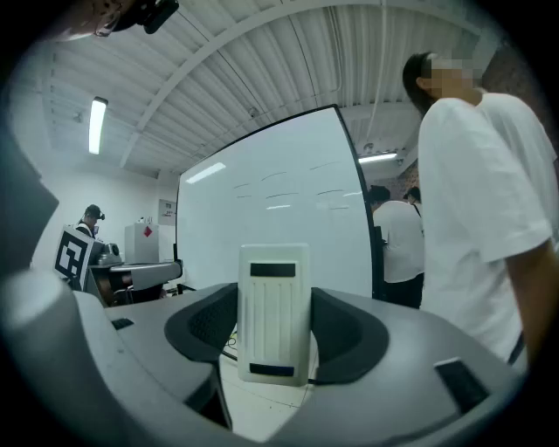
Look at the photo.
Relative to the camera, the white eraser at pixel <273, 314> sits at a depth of 74 mm.
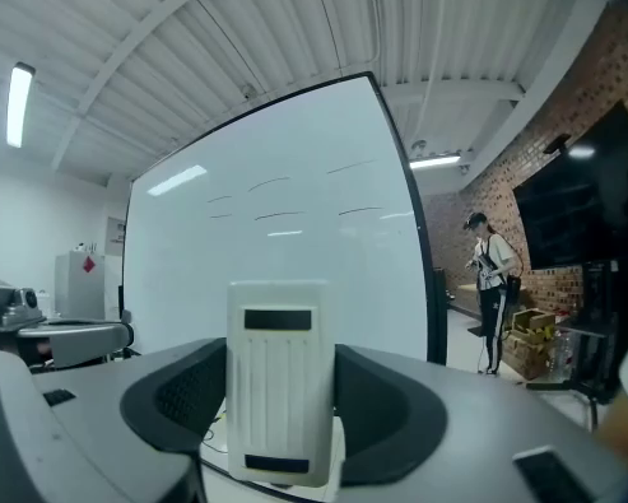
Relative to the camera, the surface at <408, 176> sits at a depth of 393 mm.
